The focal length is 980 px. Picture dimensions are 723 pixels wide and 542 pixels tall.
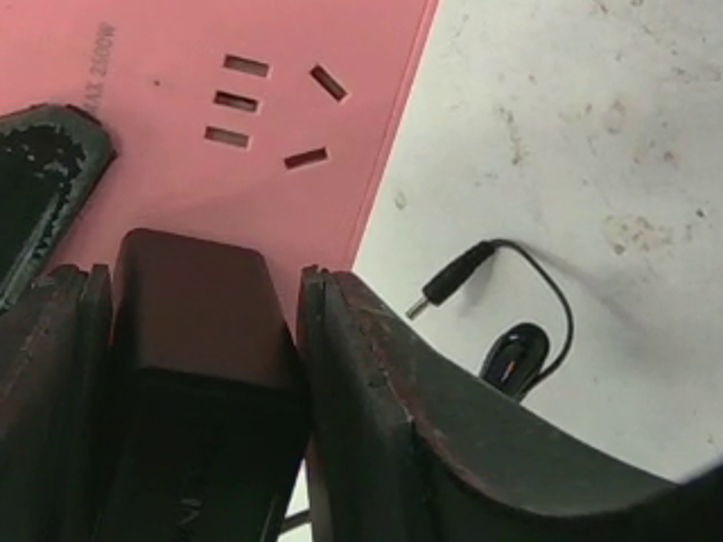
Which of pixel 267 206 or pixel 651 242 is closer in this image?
pixel 267 206

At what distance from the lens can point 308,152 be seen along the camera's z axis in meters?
0.166

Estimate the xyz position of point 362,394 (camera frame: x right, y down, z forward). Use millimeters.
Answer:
(0, 12, 97)

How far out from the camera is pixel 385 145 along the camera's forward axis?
0.550ft

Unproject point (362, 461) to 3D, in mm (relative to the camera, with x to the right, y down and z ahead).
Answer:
(0, 17, 92)

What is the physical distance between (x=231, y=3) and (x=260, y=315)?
0.050 m

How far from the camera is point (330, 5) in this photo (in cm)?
15.6

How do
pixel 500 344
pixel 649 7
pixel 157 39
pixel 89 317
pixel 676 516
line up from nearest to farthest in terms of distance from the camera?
pixel 676 516, pixel 89 317, pixel 157 39, pixel 649 7, pixel 500 344

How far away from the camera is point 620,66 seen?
0.899ft

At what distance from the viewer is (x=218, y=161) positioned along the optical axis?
0.537 ft

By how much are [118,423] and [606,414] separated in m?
0.202

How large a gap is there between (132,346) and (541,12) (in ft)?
0.670

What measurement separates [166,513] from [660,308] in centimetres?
18.2

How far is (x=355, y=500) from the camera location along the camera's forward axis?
9.5 centimetres

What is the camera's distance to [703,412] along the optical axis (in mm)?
272

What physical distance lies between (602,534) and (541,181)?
0.869 ft

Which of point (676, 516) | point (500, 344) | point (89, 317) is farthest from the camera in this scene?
point (500, 344)

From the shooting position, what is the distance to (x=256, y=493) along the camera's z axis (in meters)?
0.130

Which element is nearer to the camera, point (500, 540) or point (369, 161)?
point (500, 540)

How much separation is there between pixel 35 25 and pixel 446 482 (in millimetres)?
111

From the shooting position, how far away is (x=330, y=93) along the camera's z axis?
162mm

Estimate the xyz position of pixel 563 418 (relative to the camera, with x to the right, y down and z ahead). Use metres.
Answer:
(0.059, 0.044, 0.313)
